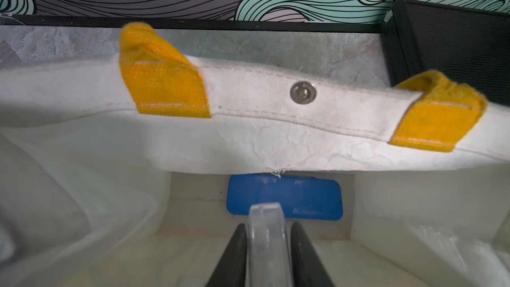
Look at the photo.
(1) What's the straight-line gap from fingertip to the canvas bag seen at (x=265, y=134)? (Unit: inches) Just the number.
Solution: 1.8
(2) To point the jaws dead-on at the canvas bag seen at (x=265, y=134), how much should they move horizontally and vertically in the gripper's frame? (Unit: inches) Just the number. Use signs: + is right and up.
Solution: (-0.1, 1.2)
